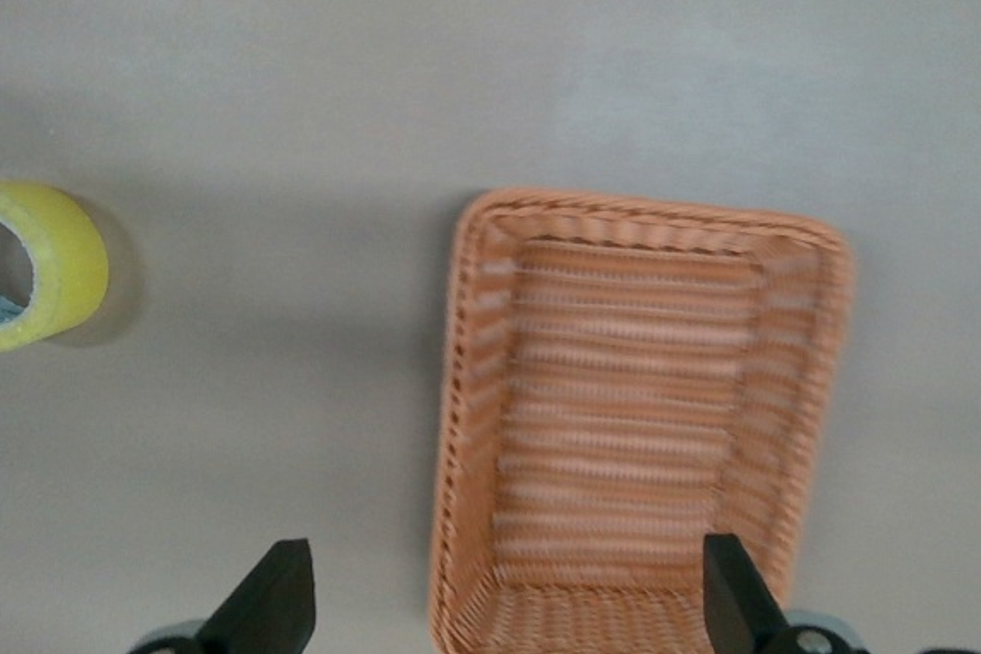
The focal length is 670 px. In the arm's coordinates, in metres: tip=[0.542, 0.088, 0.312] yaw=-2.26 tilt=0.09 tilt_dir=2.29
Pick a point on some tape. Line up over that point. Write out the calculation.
Tape: pixel (55, 230)
Going straight down, the gripper lands at: (539, 302)
Offset right in the image ≈ -0.308 m
Offset up in the image ≈ 0.058 m
Image right, in the arm's axes = (cos(yaw), sin(yaw)) = (cos(-2.26), sin(-2.26)) = (-0.636, -0.772)
Image up, in the arm's axes = (-sin(yaw), cos(yaw)) = (0.772, -0.636)
Move = offset right × image right + offset up × image up = -0.308 × (-0.636, -0.772) + 0.058 × (0.772, -0.636) = (0.241, 0.201) m
New position = tip + move = (0.542, 0.088) + (0.241, 0.201) = (0.783, 0.289) m
Distance to move = √(0.241² + 0.201²) = 0.314 m
Lined up to begin with (within 0.02 m)? 0.314 ≥ 0.02, so no
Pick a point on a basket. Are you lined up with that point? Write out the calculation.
Basket: pixel (642, 347)
Going straight down, the gripper lands at: (539, 302)
Offset right in the image ≈ 0.073 m
Offset up in the image ≈ -0.035 m
Image right, in the arm's axes = (cos(yaw), sin(yaw)) = (cos(-2.26), sin(-2.26)) = (-0.636, -0.772)
Image up, in the arm's axes = (-sin(yaw), cos(yaw)) = (0.772, -0.636)
Move = offset right × image right + offset up × image up = 0.073 × (-0.636, -0.772) + (-0.035) × (0.772, -0.636) = (-0.073, -0.034) m
New position = tip + move = (0.542, 0.088) + (-0.073, -0.034) = (0.469, 0.054) m
Distance to move = √((-0.073)² + (-0.034)²) = 0.081 m
Lined up (within 0.02 m)? 0.081 ≥ 0.02, so no
